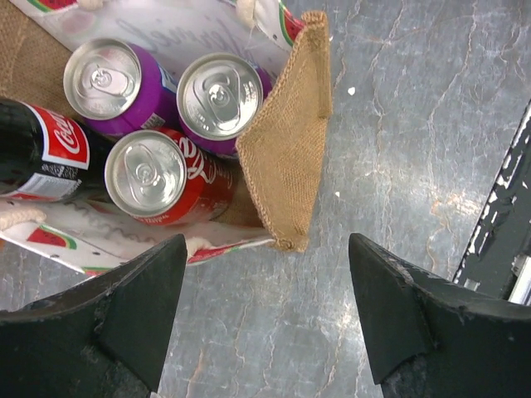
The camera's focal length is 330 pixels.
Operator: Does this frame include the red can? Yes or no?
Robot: yes
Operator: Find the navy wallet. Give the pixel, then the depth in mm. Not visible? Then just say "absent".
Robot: absent
